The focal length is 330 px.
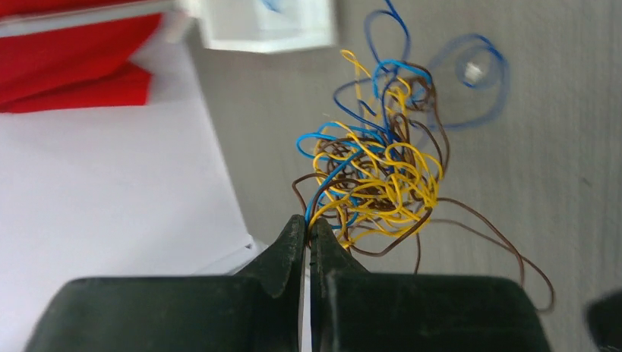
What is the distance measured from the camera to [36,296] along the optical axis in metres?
0.608

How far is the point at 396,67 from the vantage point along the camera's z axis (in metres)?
0.297

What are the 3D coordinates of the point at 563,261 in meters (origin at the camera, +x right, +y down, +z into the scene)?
(0.192, 0.065, 0.246)

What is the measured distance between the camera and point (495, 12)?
8.65 inches

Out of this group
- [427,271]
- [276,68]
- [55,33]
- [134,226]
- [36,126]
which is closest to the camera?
[427,271]

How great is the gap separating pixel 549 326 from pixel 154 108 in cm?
72.1

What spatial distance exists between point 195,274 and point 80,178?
0.322 m

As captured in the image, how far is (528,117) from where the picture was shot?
22.8cm

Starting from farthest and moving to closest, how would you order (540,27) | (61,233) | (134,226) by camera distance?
(134,226)
(61,233)
(540,27)

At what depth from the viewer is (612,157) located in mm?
200

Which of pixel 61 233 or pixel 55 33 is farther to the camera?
pixel 61 233

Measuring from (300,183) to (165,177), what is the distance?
0.358 meters

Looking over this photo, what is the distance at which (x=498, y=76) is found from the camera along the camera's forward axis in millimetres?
234

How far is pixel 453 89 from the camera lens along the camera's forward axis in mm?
264

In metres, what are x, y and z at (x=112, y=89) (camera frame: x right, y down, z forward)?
(-0.366, -0.159, 0.603)

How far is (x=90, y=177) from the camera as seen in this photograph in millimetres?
635

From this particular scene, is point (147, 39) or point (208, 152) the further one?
point (208, 152)

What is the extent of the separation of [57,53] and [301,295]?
620 mm

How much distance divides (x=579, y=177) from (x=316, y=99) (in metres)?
0.274

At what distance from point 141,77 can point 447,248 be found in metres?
0.611

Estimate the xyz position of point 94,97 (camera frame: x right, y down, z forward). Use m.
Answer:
(-0.392, -0.142, 0.591)

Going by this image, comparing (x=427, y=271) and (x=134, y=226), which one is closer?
(x=427, y=271)

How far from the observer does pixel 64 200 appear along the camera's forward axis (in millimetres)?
616
